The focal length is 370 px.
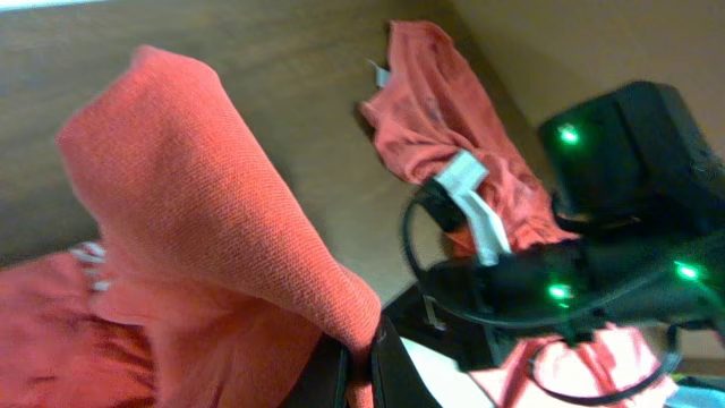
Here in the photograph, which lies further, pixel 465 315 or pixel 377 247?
pixel 377 247

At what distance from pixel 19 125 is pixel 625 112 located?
0.401 metres

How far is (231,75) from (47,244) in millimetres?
217

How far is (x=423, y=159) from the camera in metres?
0.442

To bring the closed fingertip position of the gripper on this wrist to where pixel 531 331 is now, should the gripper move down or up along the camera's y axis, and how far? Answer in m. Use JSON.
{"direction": "down", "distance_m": 0.041}

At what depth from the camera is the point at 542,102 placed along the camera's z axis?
624 mm

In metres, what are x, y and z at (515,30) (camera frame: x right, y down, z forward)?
(0.253, -0.291, 0.608)

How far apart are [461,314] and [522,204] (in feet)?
1.065

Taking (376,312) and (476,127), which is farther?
(476,127)

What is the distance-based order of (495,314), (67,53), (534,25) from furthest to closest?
(534,25) → (67,53) → (495,314)

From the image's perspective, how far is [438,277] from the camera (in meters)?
0.239

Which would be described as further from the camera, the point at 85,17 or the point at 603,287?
the point at 85,17

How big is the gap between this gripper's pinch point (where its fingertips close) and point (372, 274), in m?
0.286

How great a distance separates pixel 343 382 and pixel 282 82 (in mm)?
386

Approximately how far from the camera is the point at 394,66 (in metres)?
0.494

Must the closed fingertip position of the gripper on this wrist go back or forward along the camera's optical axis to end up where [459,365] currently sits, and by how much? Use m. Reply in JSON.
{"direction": "forward", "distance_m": 0.123}

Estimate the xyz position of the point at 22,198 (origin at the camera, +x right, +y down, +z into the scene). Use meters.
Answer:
(-0.241, -0.004, 0.257)

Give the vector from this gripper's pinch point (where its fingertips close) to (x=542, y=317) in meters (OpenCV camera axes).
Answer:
(0.102, 0.030, 0.112)

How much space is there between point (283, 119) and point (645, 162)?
1.026 feet

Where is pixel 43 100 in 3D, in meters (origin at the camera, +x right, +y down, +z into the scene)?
(-0.250, -0.081, 0.283)

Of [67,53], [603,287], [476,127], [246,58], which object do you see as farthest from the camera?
[476,127]

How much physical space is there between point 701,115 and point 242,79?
0.590m

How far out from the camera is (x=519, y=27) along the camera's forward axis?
602mm

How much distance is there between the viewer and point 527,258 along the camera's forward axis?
22.2 centimetres

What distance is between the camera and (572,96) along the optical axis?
0.590 metres

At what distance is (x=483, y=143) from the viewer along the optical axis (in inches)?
20.03

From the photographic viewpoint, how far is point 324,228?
0.370 m
